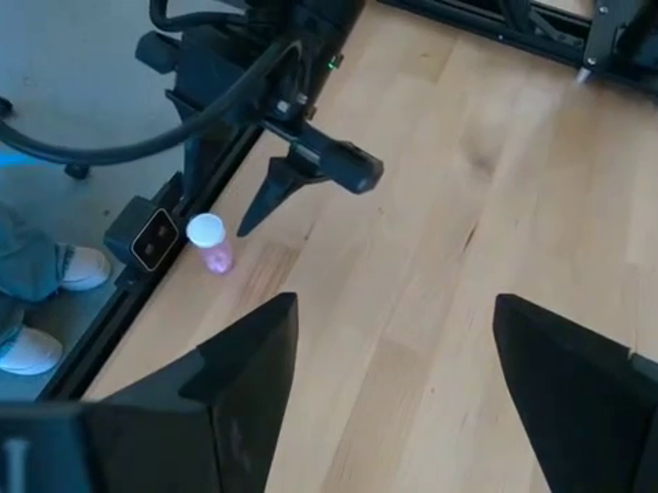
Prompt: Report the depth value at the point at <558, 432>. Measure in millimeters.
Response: Estimated at 77 millimeters.

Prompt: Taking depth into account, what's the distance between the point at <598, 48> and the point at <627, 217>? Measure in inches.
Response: ~8.7 inches

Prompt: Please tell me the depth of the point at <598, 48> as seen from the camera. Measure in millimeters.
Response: The camera is 509 millimeters from the point at <598, 48>.

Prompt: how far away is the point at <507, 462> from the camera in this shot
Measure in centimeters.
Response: Looks like 32.7 centimeters.

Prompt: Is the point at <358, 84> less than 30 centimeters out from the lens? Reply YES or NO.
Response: NO.

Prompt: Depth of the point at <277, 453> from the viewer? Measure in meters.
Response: 0.329 meters, roughly.

